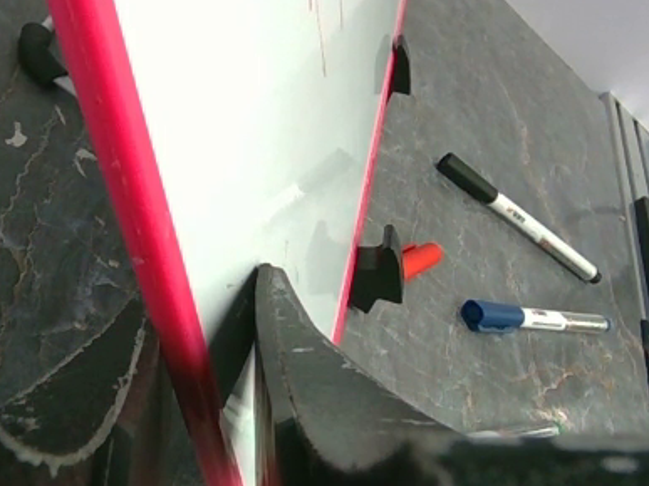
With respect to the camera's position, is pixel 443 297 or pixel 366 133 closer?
pixel 366 133

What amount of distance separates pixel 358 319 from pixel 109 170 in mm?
225

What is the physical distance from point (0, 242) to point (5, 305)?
0.02 meters

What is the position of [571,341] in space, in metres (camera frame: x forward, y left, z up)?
(0.431, -0.135, -0.054)

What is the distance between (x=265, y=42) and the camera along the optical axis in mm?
137

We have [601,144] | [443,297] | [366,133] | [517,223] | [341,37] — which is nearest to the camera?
[341,37]

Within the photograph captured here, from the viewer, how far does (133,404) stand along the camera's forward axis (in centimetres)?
7.9

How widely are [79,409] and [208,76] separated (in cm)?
5.3

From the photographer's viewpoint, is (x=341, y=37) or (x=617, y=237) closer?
(x=341, y=37)

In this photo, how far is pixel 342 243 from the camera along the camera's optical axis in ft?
0.82

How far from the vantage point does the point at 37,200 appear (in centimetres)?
21.8

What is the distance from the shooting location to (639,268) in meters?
0.58

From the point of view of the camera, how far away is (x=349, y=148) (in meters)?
0.26

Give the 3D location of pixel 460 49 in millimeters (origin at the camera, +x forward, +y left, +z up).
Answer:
(572, -103, 150)

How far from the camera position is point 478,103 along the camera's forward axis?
534 mm

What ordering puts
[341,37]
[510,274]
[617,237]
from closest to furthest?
1. [341,37]
2. [510,274]
3. [617,237]

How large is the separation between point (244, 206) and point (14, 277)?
10.2cm

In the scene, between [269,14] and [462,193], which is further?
[462,193]

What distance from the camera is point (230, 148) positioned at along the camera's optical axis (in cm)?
12.0

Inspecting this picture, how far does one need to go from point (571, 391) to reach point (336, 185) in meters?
0.23

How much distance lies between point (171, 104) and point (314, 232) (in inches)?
4.30

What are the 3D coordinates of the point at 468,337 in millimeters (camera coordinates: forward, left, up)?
(357, -66, -44)

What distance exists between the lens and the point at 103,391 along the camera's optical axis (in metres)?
0.08
